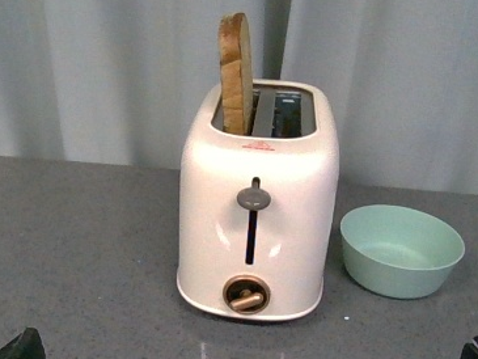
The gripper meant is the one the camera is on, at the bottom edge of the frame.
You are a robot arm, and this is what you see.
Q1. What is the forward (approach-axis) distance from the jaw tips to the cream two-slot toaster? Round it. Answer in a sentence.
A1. The fingertips would come level with the cream two-slot toaster after a forward move of 27 centimetres.

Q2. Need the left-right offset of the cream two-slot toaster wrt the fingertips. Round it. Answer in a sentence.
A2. The side-to-side move that centers the gripper on the cream two-slot toaster is 3 centimetres right.

